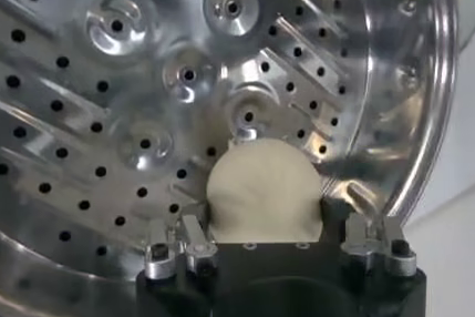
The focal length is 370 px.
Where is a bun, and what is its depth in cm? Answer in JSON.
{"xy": [262, 190], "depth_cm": 22.5}
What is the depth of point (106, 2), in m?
0.205
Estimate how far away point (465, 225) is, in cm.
54.0
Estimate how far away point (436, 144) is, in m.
0.230
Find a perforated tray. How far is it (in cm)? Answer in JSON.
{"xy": [115, 81], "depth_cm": 21.6}
